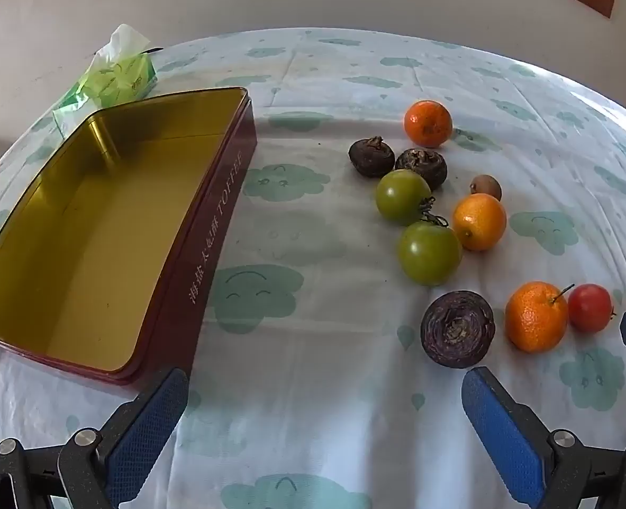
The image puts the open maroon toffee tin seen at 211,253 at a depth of 18.7 cm.
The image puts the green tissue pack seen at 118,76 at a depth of 31.6 cm.
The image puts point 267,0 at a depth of 71.5 cm.
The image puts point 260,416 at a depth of 14.3 cm.
